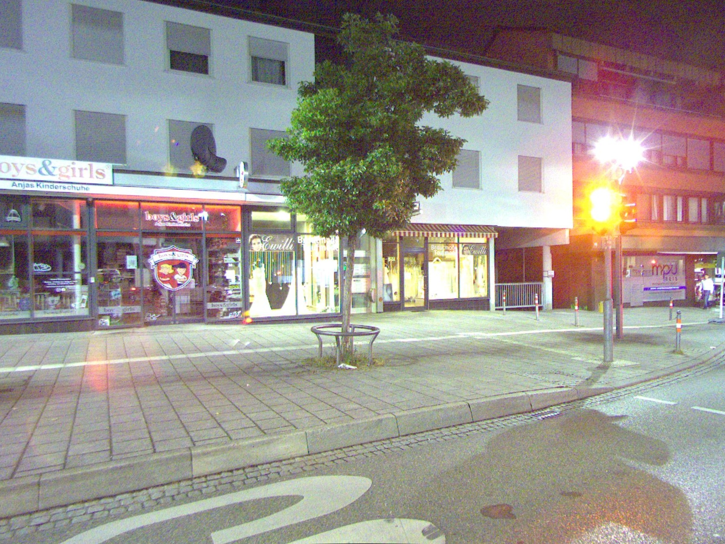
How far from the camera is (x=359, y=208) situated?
6.70 metres

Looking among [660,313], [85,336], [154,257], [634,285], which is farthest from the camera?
[634,285]

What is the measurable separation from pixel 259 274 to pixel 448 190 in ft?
28.5

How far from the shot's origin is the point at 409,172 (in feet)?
21.8

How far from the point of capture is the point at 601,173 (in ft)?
27.9

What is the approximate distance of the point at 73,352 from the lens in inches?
306

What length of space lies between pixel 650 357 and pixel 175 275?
1079 centimetres

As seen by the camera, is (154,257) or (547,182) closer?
(154,257)

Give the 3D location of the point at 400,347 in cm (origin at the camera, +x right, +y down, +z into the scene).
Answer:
(77, 145, 894)

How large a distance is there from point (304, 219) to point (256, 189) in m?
4.68

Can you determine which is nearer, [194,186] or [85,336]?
[85,336]

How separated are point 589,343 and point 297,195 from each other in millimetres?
7410

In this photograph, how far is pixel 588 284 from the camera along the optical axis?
2139cm

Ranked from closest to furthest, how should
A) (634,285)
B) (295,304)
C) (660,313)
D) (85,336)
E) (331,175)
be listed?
(331,175)
(85,336)
(295,304)
(660,313)
(634,285)

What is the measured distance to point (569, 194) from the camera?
66.2ft

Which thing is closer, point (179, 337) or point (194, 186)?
point (179, 337)

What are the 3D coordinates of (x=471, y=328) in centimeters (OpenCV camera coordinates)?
(291, 146, 1192)

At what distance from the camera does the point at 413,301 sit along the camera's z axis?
63.0 feet

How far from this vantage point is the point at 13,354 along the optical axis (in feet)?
24.4

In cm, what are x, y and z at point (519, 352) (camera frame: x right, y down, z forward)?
(307, 152, 867)

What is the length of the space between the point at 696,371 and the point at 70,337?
11742 millimetres

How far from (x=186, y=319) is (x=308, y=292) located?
206 inches

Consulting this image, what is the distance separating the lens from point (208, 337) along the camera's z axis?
9.42 meters
